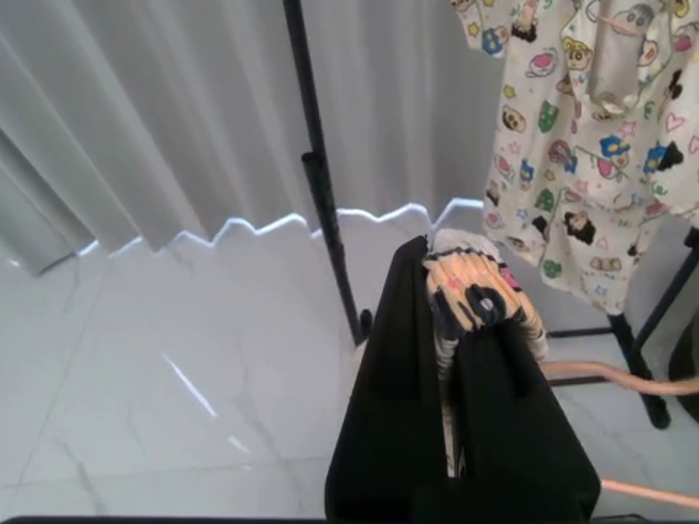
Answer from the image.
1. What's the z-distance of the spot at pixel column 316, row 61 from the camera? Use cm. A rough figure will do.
120 centimetres
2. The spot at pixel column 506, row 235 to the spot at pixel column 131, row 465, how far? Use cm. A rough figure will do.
104 centimetres
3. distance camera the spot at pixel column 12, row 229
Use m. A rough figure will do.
1.53 metres
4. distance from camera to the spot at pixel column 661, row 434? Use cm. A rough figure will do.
105 centimetres
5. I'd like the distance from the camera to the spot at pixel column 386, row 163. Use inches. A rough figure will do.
57 inches
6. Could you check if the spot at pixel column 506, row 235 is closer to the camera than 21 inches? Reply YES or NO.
NO
